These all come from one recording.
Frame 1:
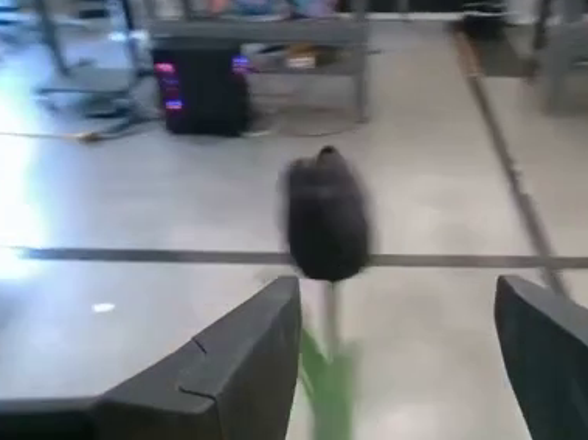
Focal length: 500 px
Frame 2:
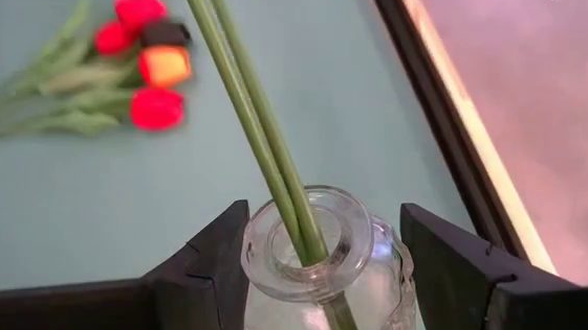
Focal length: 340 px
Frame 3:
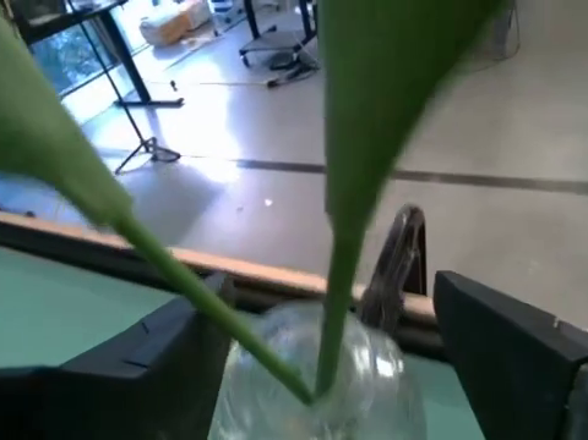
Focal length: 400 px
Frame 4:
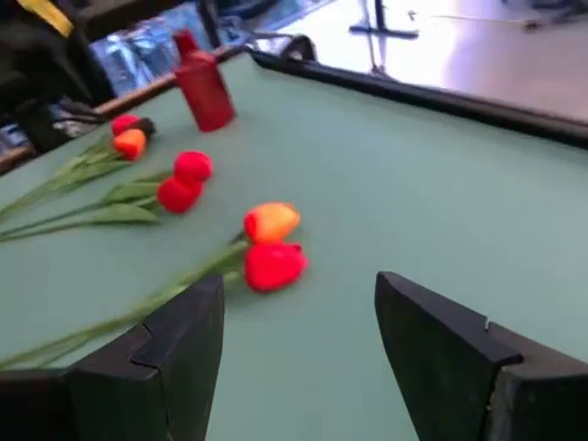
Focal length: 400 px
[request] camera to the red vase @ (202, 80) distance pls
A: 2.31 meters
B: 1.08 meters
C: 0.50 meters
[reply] C
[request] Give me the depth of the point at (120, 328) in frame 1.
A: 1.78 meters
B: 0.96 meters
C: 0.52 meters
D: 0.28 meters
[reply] A
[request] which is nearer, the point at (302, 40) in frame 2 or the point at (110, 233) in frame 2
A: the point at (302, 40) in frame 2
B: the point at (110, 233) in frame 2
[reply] B
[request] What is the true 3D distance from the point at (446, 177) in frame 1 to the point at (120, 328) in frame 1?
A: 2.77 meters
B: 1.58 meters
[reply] B
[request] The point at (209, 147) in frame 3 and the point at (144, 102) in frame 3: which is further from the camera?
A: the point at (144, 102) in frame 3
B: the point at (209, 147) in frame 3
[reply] A
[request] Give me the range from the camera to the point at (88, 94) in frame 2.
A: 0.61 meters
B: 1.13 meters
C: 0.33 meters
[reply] C
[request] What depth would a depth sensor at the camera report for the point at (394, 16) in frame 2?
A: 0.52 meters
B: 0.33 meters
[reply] B
